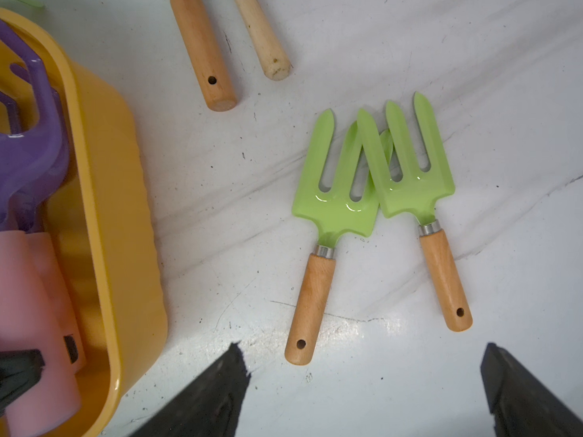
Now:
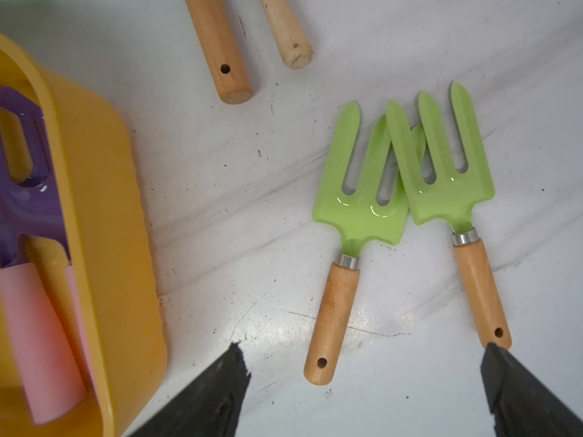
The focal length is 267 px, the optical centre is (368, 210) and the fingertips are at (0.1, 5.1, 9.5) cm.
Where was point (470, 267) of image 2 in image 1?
[433, 254]
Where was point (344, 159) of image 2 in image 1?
[320, 160]
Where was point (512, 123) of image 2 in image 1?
[469, 128]
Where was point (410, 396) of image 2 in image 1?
[384, 378]
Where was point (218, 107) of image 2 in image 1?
[205, 114]
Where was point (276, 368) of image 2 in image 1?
[259, 354]
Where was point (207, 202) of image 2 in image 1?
[195, 200]
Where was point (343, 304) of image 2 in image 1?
[320, 290]
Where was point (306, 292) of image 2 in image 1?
[287, 282]
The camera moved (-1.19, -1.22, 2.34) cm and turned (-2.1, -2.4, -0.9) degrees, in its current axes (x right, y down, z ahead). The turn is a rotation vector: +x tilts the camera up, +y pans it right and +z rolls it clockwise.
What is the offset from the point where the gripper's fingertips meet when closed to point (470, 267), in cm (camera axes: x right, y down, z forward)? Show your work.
Same point in image 1: (433, 254)
Lens distortion: small
With the camera's turn undone = (433, 254) rotated by (2.1, 2.4, 0.9) degrees = (444, 246)
Shift in x = 444 - 470 = -26 px
Pixels from centre = 444 - 368 = 76 px
Depth = (focal length * move right - pixels from centre * move ahead) / shift = (267 * (-1.19) - 76 * 2.34) / (-26) = (-317.73 - 177.84) / (-26) = -495.57 / (-26) = 19.1 cm
Right of the camera ≈ 7.3 cm
Down from the camera ≈ 3.8 cm
From the fingertips = (right, down, depth) - fingertips = (7.3, 3.8, 19.1) - (0.1, 5.1, 9.5) = (7.2, -1.3, 9.6) cm
Would closing now pinch that exact spot? no
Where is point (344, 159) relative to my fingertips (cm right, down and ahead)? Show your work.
Same point in image 1: (320, 160)
Lens distortion: small
With the camera's turn undone = (320, 160) rotated by (2.1, 2.4, 0.9) degrees = (332, 149)
Shift in x = 332 - 344 = -12 px
Pixels from centre = 332 - 368 = -36 px
Depth = (focal length * move right - pixels from centre * move ahead) / shift = (267 * (-1.19) - (-36) * 2.34) / (-12) = (-317.73 - (-84.24)) / (-12) = -233.49 / (-12) = 19.5 cm
Right of the camera ≈ -1.8 cm
Down from the camera ≈ -3.5 cm
From the fingertips = (right, down, depth) - fingertips = (-1.8, -3.5, 19.5) - (0.1, 5.1, 9.5) = (-1.9, -8.6, 10.0) cm
Would closing now pinch that exact spot? no
